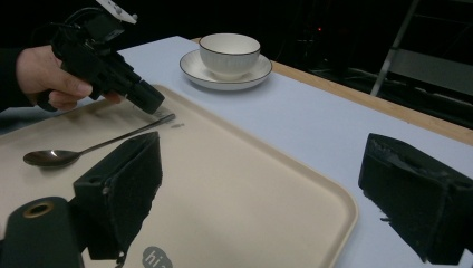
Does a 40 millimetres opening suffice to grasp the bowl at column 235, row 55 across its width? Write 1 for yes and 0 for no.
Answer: 0
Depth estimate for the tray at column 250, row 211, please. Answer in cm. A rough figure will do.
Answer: Approximately 25 centimetres
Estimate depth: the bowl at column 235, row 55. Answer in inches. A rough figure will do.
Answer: Approximately 16 inches
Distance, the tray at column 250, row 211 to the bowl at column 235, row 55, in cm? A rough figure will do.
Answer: Approximately 27 centimetres
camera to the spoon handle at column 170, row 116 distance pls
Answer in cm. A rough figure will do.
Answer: Approximately 37 centimetres
